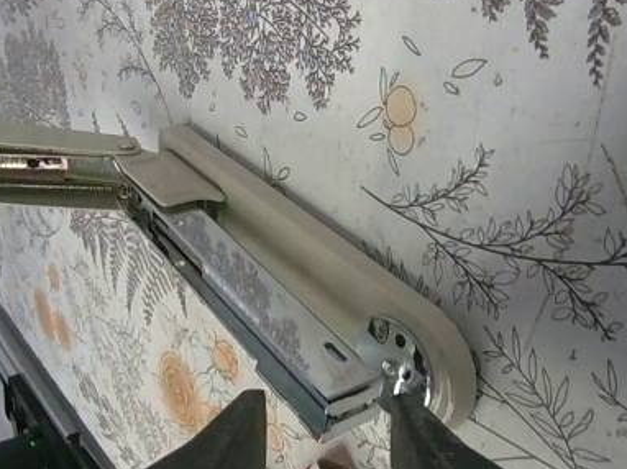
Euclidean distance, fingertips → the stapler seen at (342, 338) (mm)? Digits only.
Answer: 27
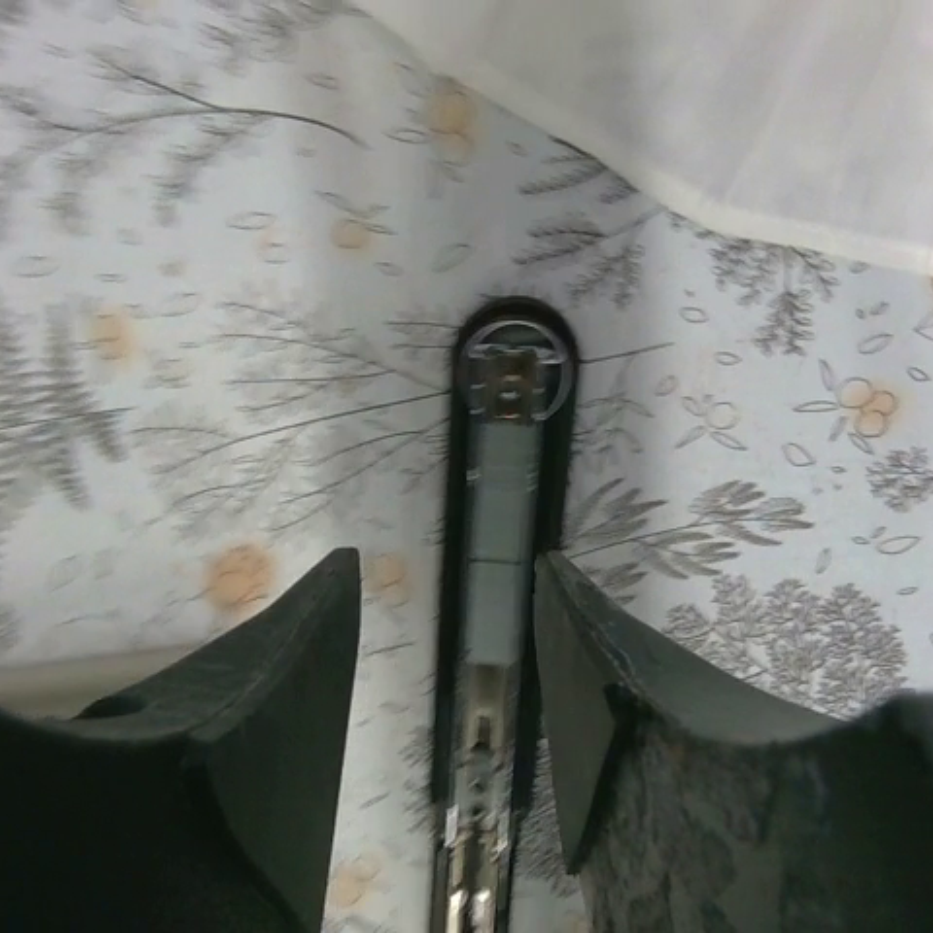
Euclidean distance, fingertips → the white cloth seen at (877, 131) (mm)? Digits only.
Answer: 158
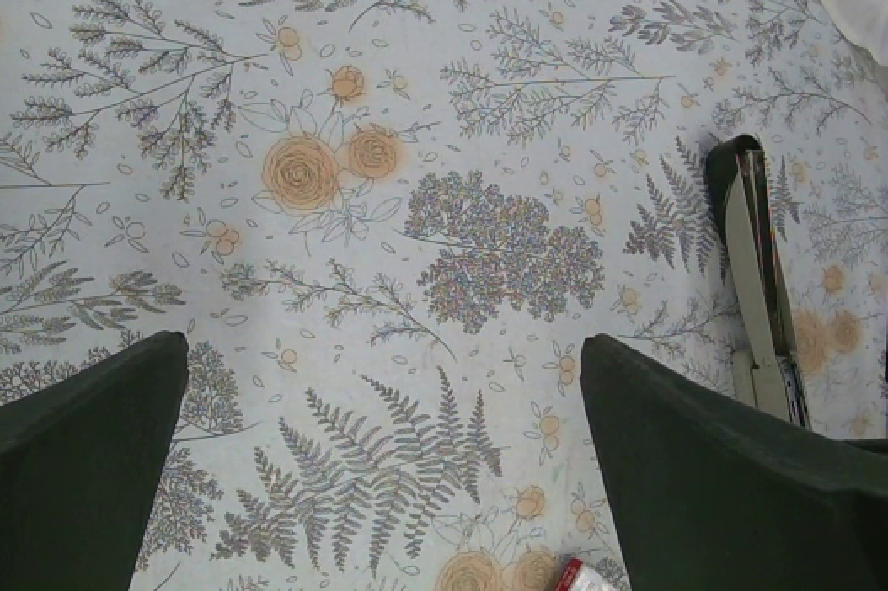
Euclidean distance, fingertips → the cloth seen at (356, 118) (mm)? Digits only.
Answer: 221
